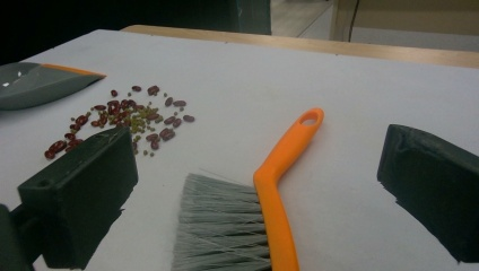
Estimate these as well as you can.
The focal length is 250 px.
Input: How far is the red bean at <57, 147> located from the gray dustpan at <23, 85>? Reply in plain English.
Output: The Euclidean distance from the red bean at <57, 147> to the gray dustpan at <23, 85> measures 23.3 cm.
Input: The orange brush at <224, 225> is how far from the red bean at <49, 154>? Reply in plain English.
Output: The segment joining the red bean at <49, 154> and the orange brush at <224, 225> has a length of 22.0 cm.
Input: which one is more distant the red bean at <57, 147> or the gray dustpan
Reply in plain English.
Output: Between the red bean at <57, 147> and the gray dustpan, the one lying at greater depth is the gray dustpan.
